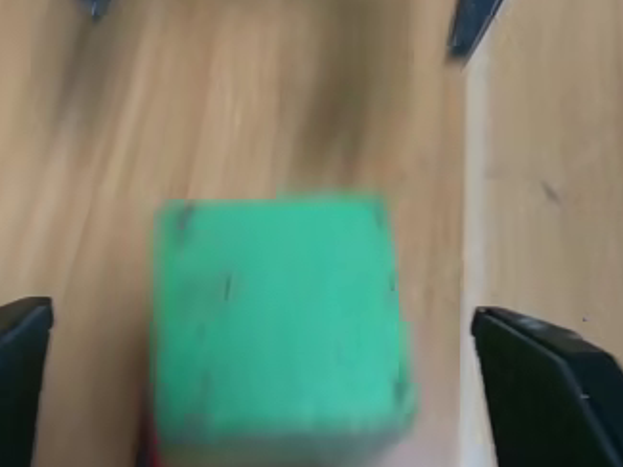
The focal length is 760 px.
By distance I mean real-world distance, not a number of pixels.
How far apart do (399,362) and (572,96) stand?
0.159 m

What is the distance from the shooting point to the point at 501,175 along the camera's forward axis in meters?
0.232

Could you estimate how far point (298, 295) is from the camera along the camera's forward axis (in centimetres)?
12.2

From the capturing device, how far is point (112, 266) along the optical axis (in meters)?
0.205

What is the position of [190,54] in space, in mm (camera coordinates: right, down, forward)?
(-39, -57, 244)

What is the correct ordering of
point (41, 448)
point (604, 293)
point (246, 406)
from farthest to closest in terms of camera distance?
point (604, 293) → point (41, 448) → point (246, 406)

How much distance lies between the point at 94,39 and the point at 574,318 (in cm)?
16.7

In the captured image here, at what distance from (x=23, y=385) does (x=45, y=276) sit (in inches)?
4.21

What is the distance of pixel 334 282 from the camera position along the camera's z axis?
12.3 centimetres

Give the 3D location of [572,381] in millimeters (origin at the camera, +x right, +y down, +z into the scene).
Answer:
(31, 18, 95)

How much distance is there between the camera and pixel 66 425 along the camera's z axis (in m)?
0.183

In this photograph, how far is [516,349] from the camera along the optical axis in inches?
4.31

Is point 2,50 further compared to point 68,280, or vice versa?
point 2,50

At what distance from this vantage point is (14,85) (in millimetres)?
232

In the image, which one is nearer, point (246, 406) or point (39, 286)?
point (246, 406)

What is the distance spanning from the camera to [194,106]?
23.4cm

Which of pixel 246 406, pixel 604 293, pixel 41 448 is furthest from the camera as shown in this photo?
pixel 604 293

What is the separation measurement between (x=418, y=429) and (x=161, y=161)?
4.14 inches

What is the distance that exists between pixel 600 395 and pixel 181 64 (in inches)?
7.16

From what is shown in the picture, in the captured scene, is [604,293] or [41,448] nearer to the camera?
[41,448]

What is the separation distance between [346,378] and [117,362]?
96 mm

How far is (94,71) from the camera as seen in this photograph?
0.237 m

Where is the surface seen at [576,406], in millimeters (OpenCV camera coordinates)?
(31, 21, 93)
